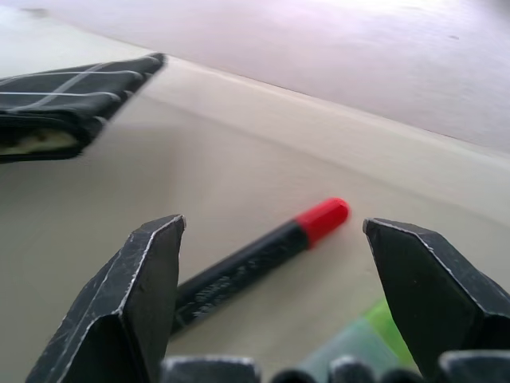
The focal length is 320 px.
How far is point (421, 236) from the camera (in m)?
0.07
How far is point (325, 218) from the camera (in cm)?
14.5
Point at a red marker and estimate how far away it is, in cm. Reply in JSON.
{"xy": [201, 294], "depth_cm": 13.0}
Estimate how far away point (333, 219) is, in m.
0.14
